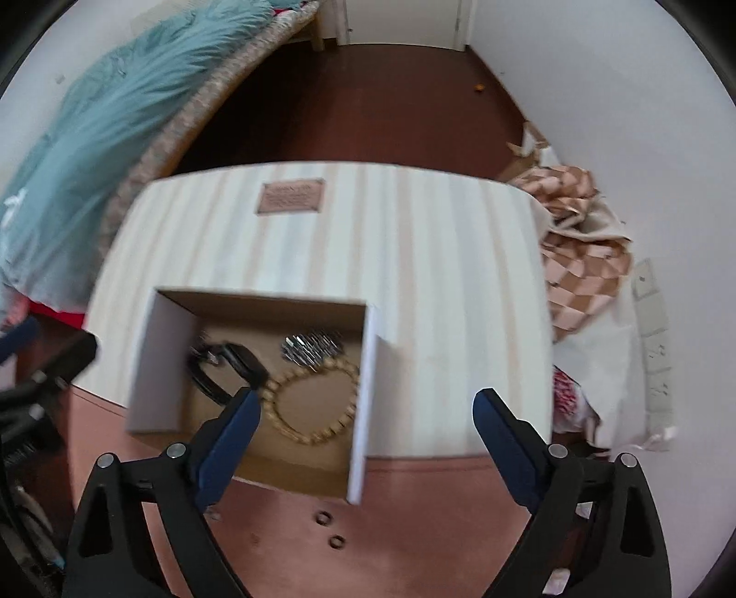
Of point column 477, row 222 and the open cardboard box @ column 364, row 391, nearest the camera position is the open cardboard box @ column 364, row 391.
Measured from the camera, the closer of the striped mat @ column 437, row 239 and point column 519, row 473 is point column 519, row 473.
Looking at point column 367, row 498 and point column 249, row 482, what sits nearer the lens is point column 249, row 482.
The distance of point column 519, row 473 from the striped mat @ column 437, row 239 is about 9 inches.
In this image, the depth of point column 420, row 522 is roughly 7 inches.
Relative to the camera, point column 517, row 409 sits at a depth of 8 inches.
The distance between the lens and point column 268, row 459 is 8 inches.
